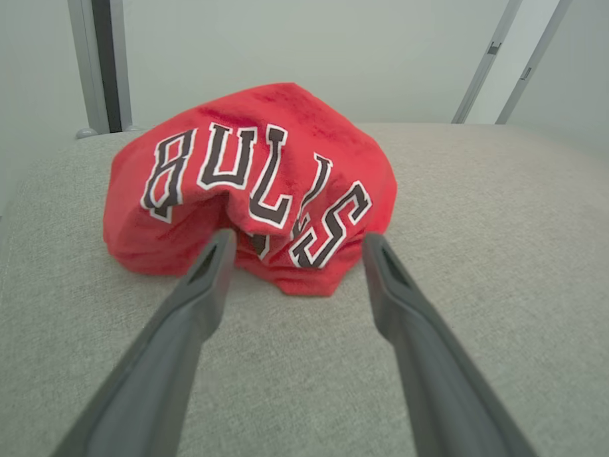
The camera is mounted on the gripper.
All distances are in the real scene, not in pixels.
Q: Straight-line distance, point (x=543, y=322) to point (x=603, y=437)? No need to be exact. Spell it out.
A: Seven centimetres
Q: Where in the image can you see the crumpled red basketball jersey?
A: (x=250, y=167)
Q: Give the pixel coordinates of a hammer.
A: Not in view
